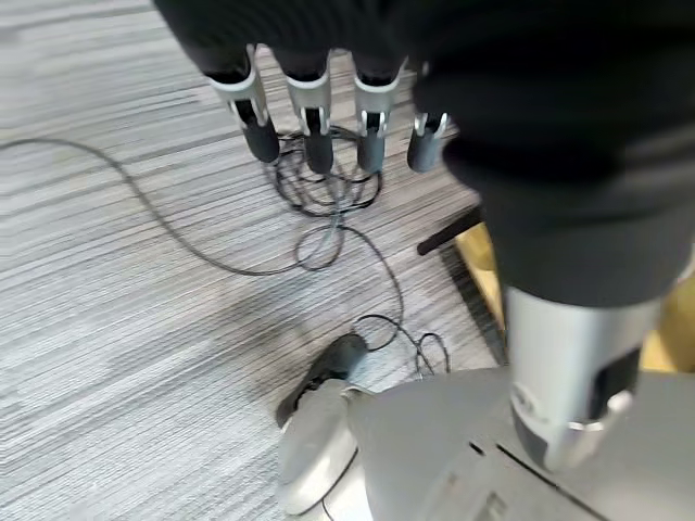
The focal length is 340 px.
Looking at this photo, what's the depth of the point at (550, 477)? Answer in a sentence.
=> Looking through the camera, the point at (550, 477) is about 4.0 in away.
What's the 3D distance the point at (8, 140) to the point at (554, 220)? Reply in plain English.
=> Straight-line distance, the point at (8, 140) to the point at (554, 220): 27.3 in.
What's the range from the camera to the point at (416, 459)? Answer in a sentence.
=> The picture puts the point at (416, 459) at a depth of 6.0 in.
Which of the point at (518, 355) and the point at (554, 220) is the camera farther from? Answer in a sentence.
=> Of the pair the point at (518, 355) and the point at (554, 220), the one farther out is the point at (518, 355).
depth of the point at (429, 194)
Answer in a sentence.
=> The distance from the camera to the point at (429, 194) comes out to 25.0 in.
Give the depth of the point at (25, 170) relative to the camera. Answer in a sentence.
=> The distance from the camera to the point at (25, 170) is 18.6 in.
